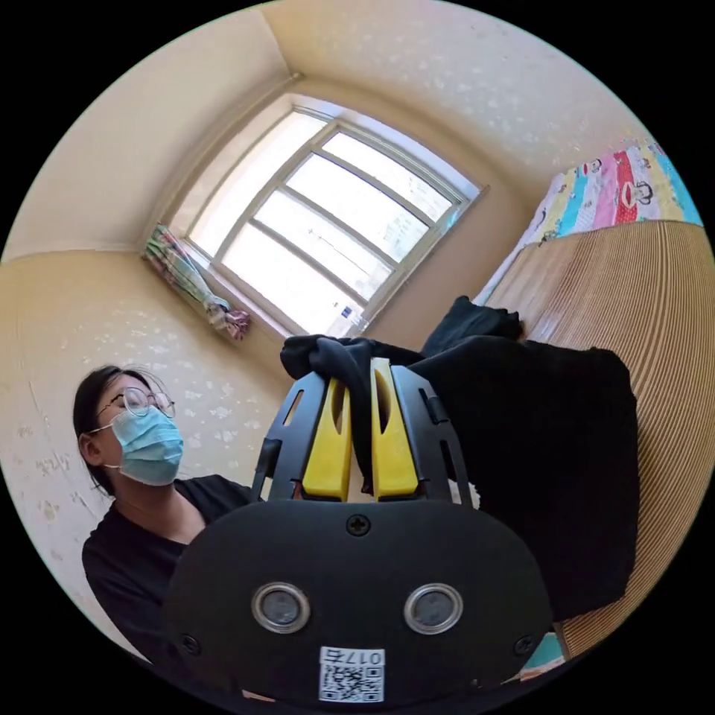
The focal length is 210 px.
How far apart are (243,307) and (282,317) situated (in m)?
0.328

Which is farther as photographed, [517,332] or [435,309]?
[435,309]

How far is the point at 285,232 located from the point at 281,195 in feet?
1.195

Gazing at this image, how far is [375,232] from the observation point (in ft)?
4.755

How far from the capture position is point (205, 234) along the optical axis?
144.9 cm

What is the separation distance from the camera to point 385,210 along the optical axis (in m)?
1.394

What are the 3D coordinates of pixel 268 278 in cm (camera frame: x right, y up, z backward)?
(-75.4, 73.2, -156.3)

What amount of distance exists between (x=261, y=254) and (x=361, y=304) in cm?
96.2

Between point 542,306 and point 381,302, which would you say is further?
point 381,302

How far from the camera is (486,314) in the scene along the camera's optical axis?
0.593 m

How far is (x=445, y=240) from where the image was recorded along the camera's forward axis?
1304 mm

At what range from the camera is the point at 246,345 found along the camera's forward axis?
157.3 centimetres

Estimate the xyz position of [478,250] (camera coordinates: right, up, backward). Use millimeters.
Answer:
(896, 864, -1279)

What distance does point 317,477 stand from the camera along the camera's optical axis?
0.062 metres

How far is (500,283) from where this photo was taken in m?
0.794

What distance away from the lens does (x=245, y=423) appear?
111.0 cm

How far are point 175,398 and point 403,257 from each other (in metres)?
1.763

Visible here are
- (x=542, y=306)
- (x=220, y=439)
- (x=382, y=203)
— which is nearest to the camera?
(x=542, y=306)

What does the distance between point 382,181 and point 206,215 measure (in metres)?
1.680

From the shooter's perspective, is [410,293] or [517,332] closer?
[517,332]

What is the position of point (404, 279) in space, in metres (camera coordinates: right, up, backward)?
(0.326, 0.626, -1.423)

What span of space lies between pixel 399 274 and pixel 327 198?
884 millimetres

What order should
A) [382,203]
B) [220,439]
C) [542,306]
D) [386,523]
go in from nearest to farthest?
1. [386,523]
2. [542,306]
3. [220,439]
4. [382,203]
